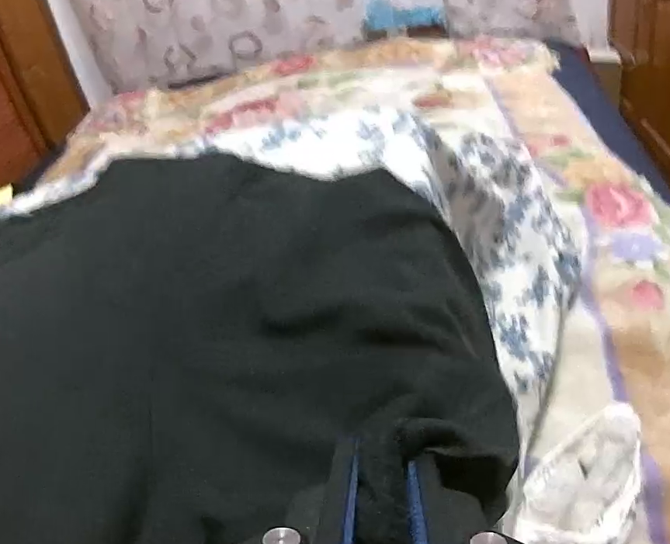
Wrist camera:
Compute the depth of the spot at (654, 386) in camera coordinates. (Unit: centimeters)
Roughly 38.9 cm.
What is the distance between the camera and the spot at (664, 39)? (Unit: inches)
46.5 in.
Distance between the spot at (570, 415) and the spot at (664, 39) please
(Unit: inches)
roughly 59.2 in
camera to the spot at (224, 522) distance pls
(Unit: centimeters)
The spot at (224, 522) sits about 12.6 cm away.
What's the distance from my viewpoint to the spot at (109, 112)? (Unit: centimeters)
Estimated at 134.9 cm.
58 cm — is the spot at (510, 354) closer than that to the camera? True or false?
True
